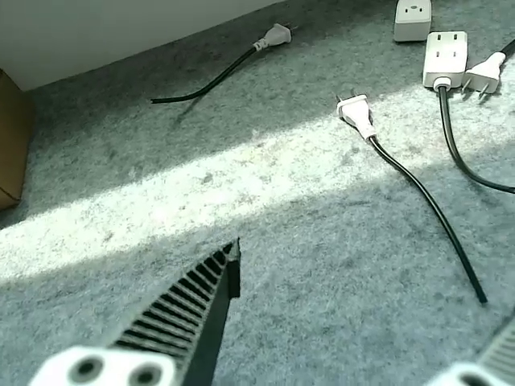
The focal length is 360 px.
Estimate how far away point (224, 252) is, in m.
0.120
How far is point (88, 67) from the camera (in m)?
0.435
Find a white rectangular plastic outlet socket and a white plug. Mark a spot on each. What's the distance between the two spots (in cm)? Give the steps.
White rectangular plastic outlet socket: at (446, 47), depth ≈ 28.5 cm
White plug: at (412, 27), depth ≈ 31.8 cm
Difference in the image plane ≈ 3.3 cm
Depth difference = 31.8 - 28.5 = 3.3 cm
Total distance = √(difference in the image plane² + depth difference²) = √(3.3² + 3.3²) = 4.7 cm
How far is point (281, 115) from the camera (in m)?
0.313
